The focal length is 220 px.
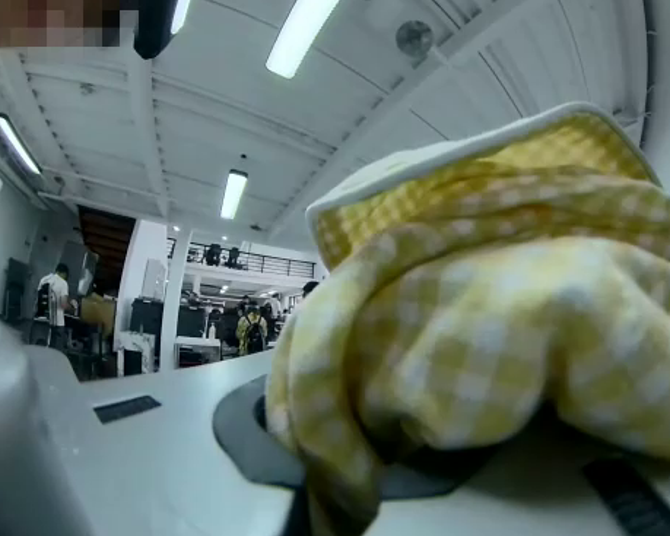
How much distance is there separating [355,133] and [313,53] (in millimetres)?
807

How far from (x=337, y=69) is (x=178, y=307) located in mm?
4064

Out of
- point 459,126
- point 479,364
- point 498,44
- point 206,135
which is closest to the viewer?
point 479,364

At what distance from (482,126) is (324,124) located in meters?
1.552

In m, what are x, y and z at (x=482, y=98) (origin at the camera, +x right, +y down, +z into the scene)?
(1.233, -1.408, 1.269)

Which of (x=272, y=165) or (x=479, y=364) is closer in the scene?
(x=479, y=364)

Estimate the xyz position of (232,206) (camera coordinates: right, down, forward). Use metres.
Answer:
(-1.347, -0.759, 2.715)

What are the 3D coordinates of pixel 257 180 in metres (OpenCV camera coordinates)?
(-1.028, -1.102, 2.674)

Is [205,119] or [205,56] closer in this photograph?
[205,56]

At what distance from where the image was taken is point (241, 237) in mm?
4071

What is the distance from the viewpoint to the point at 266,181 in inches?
106.37

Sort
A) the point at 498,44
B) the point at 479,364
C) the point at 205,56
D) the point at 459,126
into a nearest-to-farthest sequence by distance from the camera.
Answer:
the point at 479,364 → the point at 498,44 → the point at 205,56 → the point at 459,126

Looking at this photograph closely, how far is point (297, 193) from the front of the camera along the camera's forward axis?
296.3 cm

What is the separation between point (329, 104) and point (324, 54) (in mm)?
444

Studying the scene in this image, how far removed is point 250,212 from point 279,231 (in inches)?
23.70

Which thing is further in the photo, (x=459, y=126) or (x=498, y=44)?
(x=459, y=126)

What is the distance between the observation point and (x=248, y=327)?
3666mm

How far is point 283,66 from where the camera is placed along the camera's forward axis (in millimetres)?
945

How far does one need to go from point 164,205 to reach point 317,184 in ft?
8.632

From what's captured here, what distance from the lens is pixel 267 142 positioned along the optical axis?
6.578ft

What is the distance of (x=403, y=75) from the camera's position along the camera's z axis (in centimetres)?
120.5

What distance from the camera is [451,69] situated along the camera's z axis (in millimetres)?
937

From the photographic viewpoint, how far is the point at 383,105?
143.6 cm
